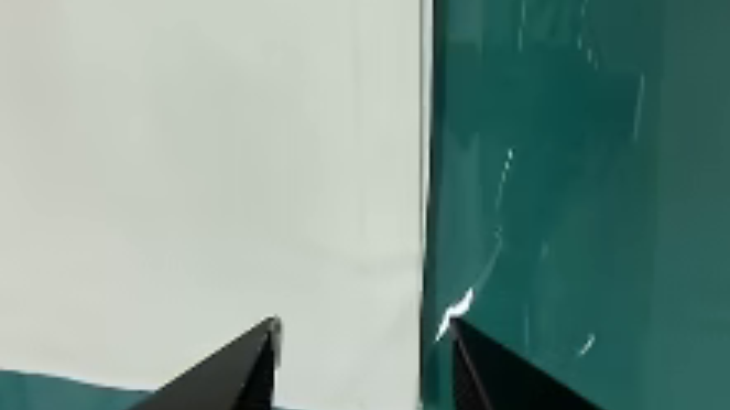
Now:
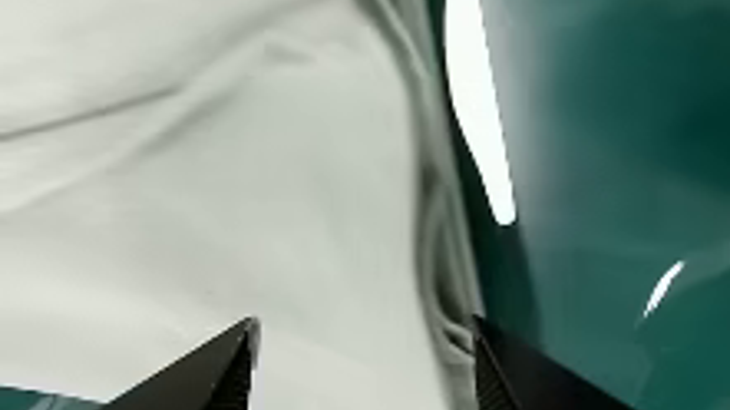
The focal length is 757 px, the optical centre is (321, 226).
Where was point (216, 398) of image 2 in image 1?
on the gripper
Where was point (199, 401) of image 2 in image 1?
on the gripper
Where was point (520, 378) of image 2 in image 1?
on the gripper
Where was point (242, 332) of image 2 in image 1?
on the gripper
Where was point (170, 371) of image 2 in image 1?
on the gripper
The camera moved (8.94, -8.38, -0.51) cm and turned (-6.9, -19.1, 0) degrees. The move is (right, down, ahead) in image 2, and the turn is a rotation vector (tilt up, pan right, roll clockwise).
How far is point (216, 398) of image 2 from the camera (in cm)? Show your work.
Same point in image 1: it moves with the camera, so can't triangulate
Estimated depth ≈ 13.5 cm
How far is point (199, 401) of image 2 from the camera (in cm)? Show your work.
Same point in image 1: it moves with the camera, so can't triangulate
Estimated depth ≈ 12.6 cm
